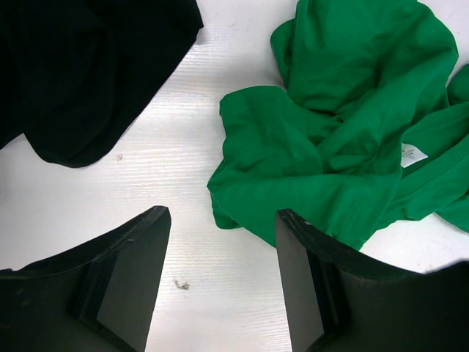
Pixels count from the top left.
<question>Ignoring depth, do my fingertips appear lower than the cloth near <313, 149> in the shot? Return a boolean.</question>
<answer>true</answer>
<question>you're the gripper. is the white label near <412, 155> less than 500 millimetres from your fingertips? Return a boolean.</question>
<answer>true</answer>
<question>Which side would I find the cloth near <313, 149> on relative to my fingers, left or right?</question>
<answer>right</answer>
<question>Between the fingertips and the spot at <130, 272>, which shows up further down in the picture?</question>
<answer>the spot at <130, 272></answer>
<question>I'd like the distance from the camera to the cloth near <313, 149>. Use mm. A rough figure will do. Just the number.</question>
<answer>262</answer>
